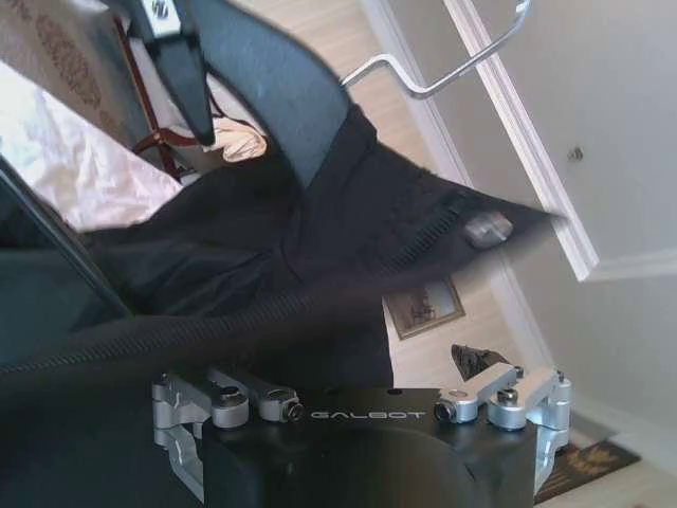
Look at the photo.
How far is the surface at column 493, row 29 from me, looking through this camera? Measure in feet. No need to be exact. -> About 9 ft from the camera.
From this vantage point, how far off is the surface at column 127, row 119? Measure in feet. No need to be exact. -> Around 11 ft.
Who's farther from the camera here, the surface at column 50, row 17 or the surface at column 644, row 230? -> The surface at column 50, row 17 is more distant.
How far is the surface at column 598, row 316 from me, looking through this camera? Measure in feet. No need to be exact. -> Estimated at 9 ft.
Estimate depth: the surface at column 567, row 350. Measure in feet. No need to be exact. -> 11 ft.
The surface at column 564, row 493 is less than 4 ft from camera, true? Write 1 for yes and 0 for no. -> 0
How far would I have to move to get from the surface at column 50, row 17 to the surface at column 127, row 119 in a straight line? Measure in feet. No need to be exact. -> Roughly 3 ft.
